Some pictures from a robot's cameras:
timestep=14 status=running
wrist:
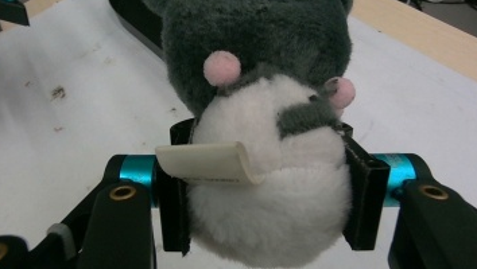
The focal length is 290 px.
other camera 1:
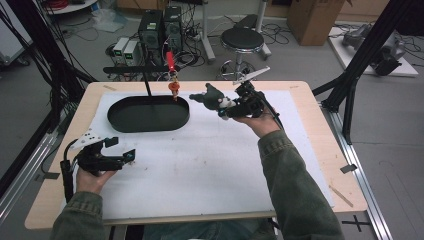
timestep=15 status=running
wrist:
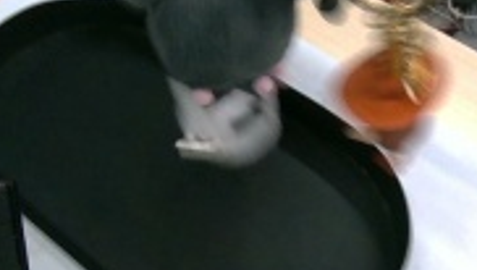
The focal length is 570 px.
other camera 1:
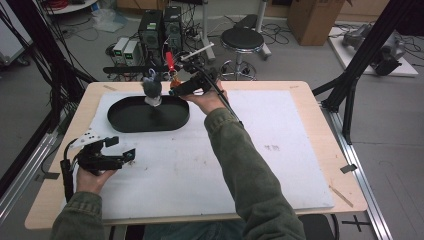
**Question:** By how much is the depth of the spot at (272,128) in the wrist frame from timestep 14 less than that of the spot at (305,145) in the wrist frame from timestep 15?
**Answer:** 27.4 cm.

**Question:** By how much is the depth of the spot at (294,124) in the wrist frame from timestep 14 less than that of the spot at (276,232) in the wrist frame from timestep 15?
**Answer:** 24.6 cm.

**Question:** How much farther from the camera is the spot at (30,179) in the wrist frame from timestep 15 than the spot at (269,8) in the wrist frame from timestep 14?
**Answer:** 27.4 cm.

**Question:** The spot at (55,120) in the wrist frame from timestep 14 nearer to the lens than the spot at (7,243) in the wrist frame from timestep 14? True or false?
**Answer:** False.

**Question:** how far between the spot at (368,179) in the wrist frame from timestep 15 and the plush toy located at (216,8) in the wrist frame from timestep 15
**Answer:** 14.1 cm.

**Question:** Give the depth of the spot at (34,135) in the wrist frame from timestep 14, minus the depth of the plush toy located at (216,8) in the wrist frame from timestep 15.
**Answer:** 9.5 cm.

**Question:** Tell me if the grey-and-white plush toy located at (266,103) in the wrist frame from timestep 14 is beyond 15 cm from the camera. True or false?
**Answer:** False.

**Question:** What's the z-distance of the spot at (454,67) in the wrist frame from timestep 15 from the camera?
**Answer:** 40.3 cm.

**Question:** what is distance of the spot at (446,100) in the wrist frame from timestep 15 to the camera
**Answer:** 38.6 cm.

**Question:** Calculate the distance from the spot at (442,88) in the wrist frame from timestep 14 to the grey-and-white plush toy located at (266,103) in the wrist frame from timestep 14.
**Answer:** 31.8 cm.

